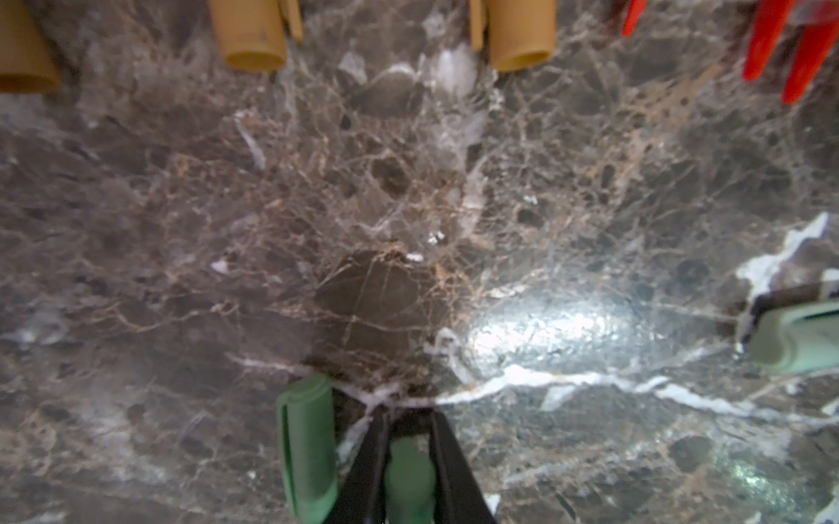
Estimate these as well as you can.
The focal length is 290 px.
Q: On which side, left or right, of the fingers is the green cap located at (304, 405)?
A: left
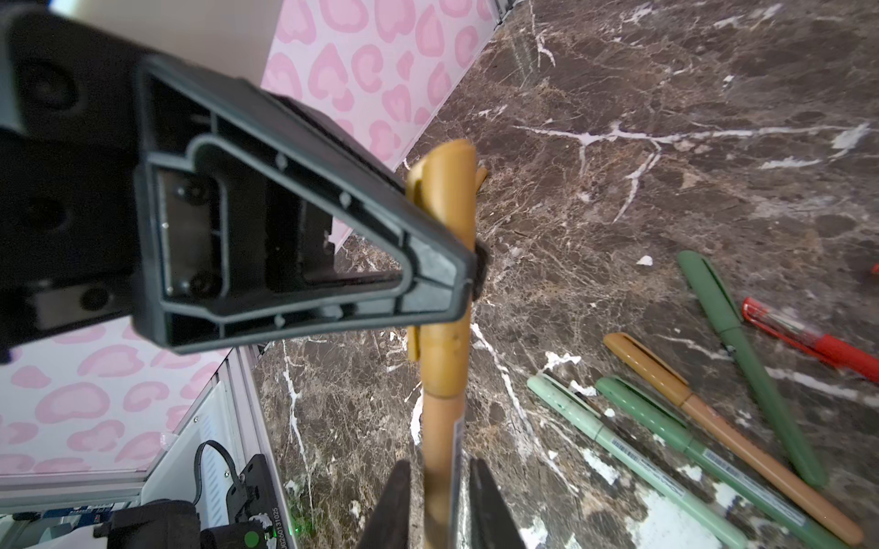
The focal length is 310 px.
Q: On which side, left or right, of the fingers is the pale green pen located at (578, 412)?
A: right
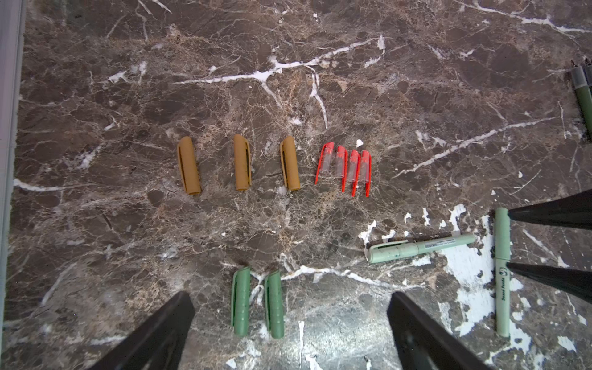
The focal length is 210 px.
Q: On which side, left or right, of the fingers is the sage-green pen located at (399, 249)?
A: right
